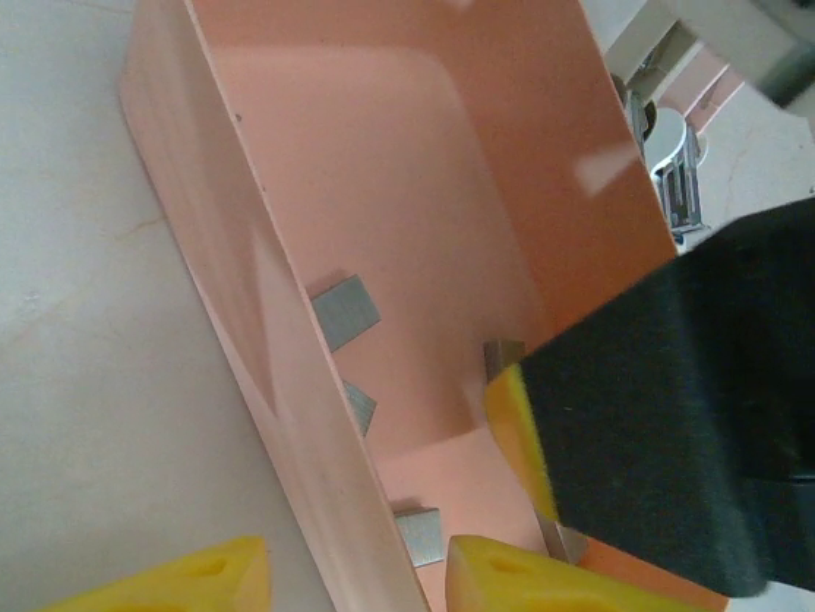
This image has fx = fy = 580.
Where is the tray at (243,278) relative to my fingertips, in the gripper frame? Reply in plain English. Measured from the fingertips in the gripper frame, the tray at (243,278) lies 1.9 centimetres left, 4.1 centimetres up and 2.3 centimetres forward.
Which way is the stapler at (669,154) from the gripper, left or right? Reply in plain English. To grasp the stapler at (669,154), the jaws have to slide right.
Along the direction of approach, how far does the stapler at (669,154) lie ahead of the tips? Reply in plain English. Along the gripper's pointing direction, the stapler at (669,154) lies ahead of the fingertips by 19.5 centimetres.
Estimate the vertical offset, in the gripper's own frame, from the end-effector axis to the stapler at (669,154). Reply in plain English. The up/down offset of the stapler at (669,154) from the tool axis, in the gripper frame, is 4.1 centimetres up.
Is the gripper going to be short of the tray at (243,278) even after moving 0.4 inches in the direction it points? yes
